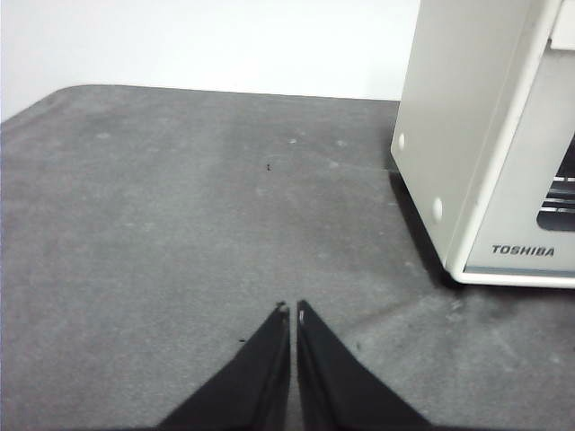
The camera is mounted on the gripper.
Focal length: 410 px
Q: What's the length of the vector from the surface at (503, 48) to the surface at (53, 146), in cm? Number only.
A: 46.5
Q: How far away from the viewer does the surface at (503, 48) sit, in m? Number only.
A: 0.221
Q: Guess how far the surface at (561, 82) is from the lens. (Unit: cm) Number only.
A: 19.9
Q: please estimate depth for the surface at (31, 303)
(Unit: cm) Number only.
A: 27.1
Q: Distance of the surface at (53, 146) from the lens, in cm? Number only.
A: 47.4
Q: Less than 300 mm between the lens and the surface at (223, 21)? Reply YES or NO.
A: NO
